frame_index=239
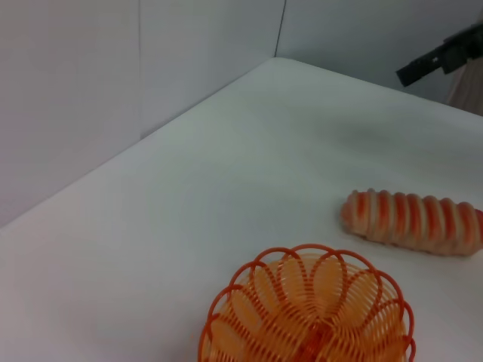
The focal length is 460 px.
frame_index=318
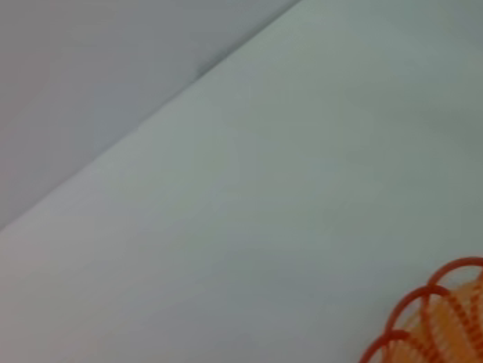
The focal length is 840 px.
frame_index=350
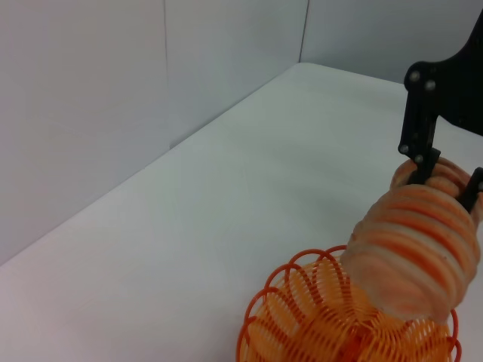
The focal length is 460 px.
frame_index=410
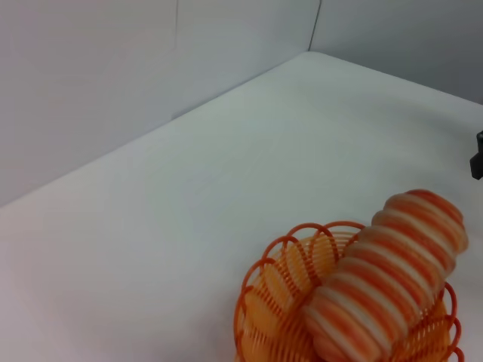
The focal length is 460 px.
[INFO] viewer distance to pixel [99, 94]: 46 cm
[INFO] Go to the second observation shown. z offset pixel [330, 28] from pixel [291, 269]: 21 cm
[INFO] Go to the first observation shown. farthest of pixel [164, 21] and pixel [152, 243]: pixel [164, 21]
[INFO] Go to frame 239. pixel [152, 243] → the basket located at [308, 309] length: 16 cm
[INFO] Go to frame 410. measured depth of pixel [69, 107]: 43 cm
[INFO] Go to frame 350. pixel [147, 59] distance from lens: 50 cm
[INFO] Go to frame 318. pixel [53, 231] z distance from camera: 48 cm
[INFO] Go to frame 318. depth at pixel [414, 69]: 60 cm
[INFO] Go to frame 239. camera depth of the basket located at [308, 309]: 40 cm
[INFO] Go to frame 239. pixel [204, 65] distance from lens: 67 cm
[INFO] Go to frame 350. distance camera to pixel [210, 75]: 63 cm
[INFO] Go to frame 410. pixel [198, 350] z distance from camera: 33 cm
